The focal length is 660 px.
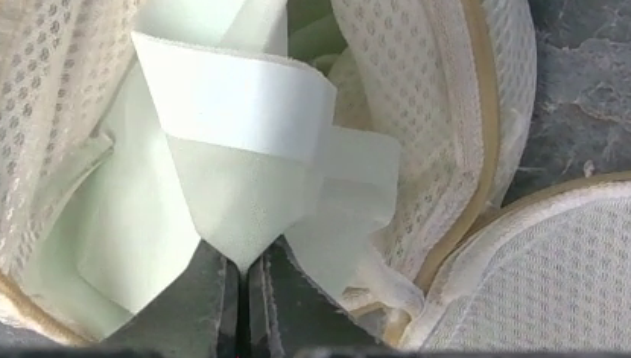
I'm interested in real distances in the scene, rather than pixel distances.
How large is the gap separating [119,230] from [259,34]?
0.083 metres

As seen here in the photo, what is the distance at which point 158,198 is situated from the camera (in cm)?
16.9

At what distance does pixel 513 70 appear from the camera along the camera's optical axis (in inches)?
8.08

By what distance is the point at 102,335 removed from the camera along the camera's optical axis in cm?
17.3

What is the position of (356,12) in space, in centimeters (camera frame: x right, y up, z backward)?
(1.0, 4.1, -16.3)

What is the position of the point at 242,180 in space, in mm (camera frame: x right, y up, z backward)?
(-13, 0, -115)

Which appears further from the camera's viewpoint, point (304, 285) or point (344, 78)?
point (344, 78)

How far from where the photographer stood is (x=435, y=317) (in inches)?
8.76

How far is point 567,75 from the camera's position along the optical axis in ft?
0.751

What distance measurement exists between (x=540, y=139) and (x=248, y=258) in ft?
0.487

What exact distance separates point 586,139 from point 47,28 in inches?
6.84

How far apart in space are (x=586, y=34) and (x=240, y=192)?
161 millimetres

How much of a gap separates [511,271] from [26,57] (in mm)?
161

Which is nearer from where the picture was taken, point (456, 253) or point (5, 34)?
point (5, 34)

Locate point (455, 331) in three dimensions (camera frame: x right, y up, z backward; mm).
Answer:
(46, -50, -225)

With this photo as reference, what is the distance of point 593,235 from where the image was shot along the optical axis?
22.0 cm

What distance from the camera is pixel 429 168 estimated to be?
190 mm

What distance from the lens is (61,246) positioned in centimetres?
17.8

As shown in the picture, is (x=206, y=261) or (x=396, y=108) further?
(x=396, y=108)

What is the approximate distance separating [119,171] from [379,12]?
0.265 ft

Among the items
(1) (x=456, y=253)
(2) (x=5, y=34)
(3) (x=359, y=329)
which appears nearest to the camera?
(3) (x=359, y=329)

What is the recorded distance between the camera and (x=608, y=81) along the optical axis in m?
0.226

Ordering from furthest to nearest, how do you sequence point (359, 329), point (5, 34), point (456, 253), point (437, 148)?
point (456, 253) > point (437, 148) > point (5, 34) > point (359, 329)
